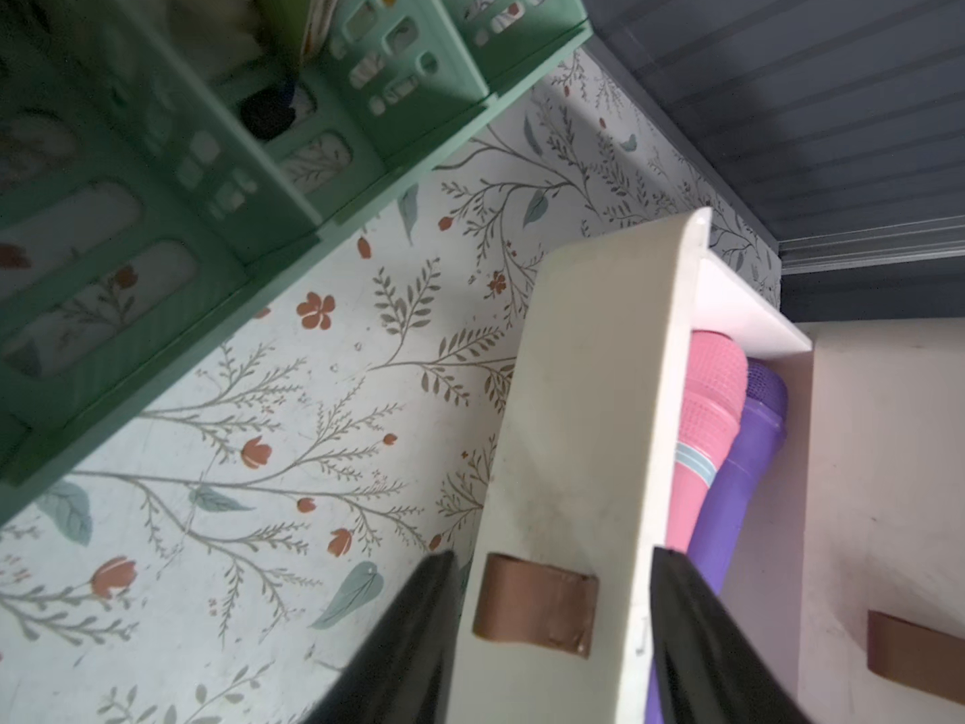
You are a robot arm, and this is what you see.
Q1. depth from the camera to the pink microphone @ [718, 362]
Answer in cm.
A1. 22.4 centimeters

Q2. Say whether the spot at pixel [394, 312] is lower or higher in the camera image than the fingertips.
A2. Higher

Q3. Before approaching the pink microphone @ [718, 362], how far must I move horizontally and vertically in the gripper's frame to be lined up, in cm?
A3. Right: 8.4 centimeters / down: 3.2 centimeters

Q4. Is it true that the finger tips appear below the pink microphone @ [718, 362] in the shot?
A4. Yes

